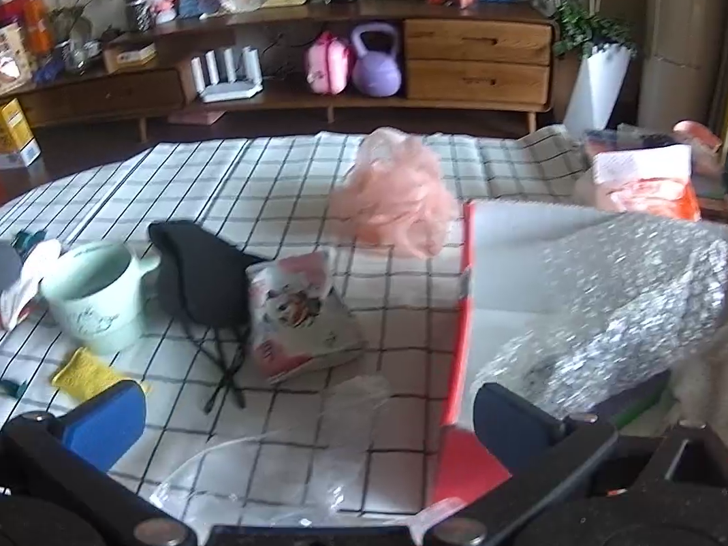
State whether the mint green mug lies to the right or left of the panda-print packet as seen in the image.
left

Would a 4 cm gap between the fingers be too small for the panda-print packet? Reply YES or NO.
YES

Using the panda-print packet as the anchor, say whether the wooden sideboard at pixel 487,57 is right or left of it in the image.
right

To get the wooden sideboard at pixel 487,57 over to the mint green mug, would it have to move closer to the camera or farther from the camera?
closer

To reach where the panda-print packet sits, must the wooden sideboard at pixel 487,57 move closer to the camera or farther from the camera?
closer

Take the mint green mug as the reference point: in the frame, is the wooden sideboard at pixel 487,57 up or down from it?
up

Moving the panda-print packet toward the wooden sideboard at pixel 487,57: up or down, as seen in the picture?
up

